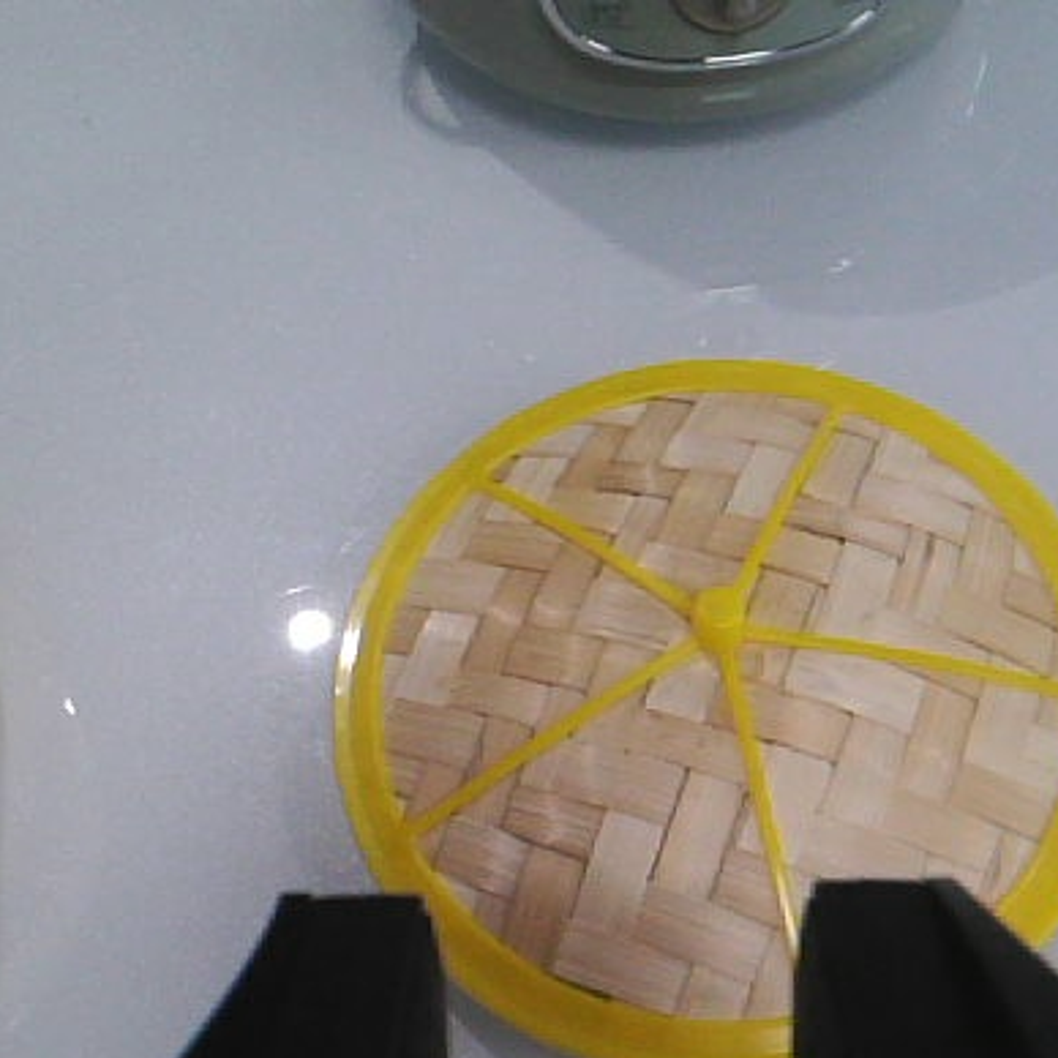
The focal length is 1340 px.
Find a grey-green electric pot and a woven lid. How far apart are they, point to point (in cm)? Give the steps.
Grey-green electric pot: pixel (653, 61), depth ≈ 45.0 cm
Woven lid: pixel (726, 639), depth ≈ 36.0 cm
Offset across the image ≈ 19.2 cm
Depth offset = 45.0 - 36.0 = 9.0 cm
Total distance = √(offset across the image² + depth offset²) = √(19.2² + 9.0²) = 21.2 cm
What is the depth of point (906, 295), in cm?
46.7
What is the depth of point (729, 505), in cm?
38.9
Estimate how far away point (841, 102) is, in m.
0.516
